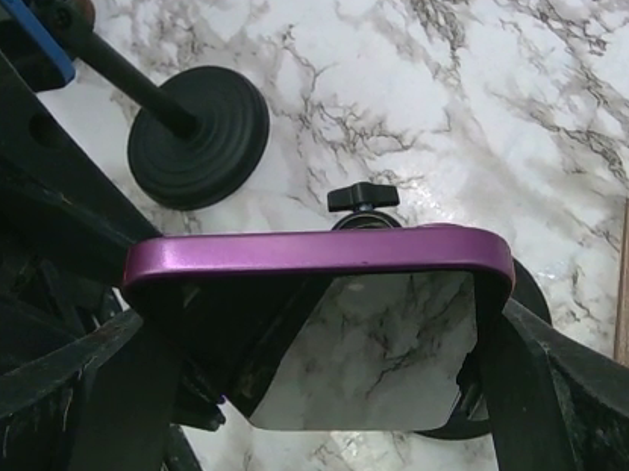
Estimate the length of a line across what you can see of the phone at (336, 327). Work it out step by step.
Actual span ≈ 7.0 cm
Edges: (161, 327), (482, 327)
Span in the image = 482 − 161 = 321 px
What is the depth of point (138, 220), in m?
0.161
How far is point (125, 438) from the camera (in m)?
0.109
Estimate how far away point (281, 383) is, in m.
0.153
